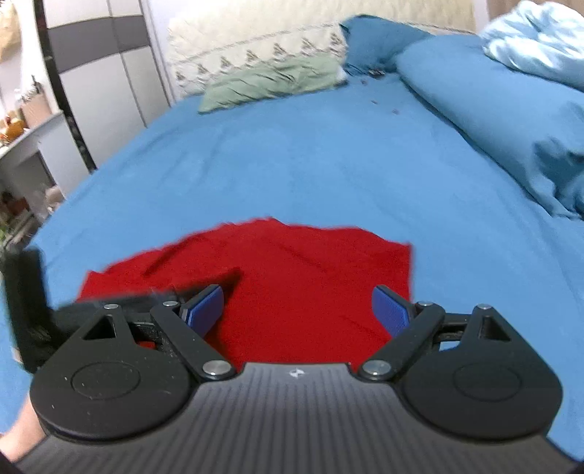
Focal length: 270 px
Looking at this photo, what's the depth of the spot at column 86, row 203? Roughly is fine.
0.67 m from the camera.
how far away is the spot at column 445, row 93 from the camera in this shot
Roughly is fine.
Maybe 0.57 m.
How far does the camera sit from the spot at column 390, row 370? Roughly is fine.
Roughly 0.06 m from the viewpoint.
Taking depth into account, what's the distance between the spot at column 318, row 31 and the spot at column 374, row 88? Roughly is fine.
roughly 0.52 m
